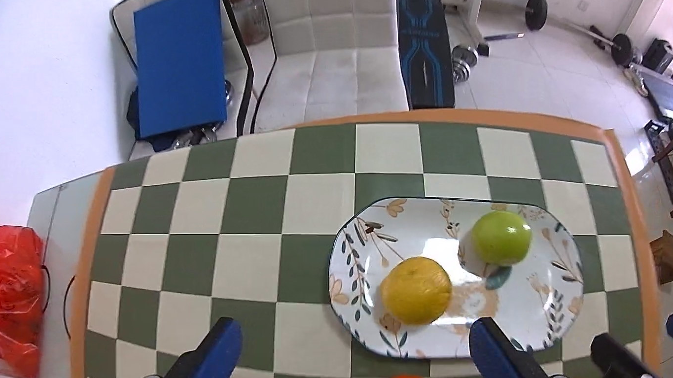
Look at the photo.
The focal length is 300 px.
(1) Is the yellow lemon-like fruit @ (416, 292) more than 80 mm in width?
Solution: no
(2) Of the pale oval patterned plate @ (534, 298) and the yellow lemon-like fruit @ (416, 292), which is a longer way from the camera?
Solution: the pale oval patterned plate
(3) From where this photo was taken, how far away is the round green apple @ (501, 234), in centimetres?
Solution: 26.2 cm
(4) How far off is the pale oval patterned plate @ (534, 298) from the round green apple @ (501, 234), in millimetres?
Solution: 95 mm
